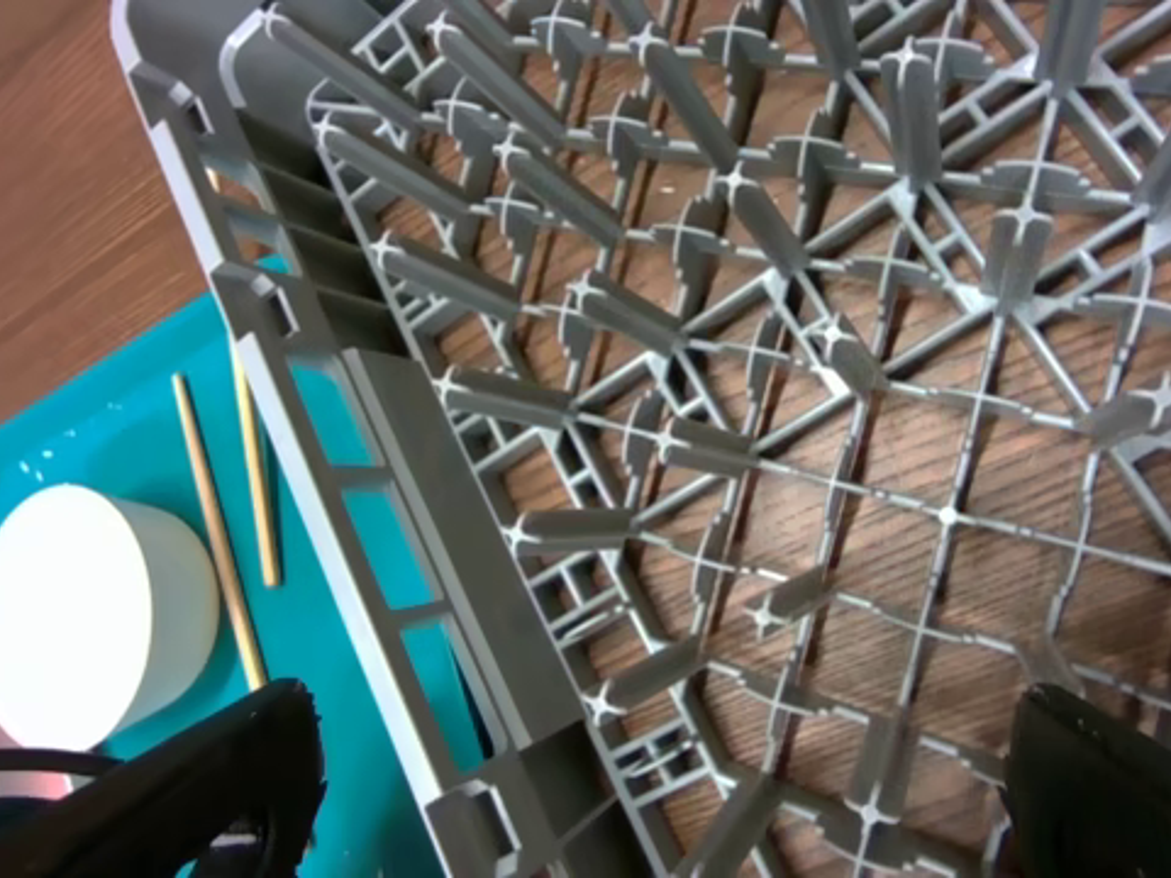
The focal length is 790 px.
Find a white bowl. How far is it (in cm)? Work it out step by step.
Location: (96, 593)
Endpoints: (55, 746), (127, 503)
Span in the image = sqrt((127 - 55)^2 + (746 - 503)^2) = 253 px
Real span: about 11.3 cm
Distance from the camera = focal length * real span / span in the image = 790 * 11.3 / 253 = 35.3 cm
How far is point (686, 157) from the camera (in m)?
0.31
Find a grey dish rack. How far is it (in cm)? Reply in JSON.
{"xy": [303, 93], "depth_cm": 35.9}
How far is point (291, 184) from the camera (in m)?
0.33
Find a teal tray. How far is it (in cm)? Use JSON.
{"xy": [96, 437], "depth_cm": 42.7}
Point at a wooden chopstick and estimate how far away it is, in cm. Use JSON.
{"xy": [225, 569], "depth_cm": 37.6}
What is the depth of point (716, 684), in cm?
29.2
